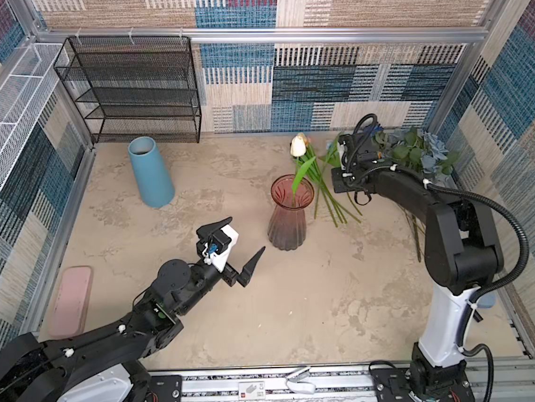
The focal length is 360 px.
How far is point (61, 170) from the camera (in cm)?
110.0
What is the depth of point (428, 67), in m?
1.102
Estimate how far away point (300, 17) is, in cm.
96.4
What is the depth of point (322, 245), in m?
0.976
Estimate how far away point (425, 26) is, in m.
0.990
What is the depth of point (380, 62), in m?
1.091
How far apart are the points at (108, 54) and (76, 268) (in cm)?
59.5
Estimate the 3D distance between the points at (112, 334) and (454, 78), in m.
1.144
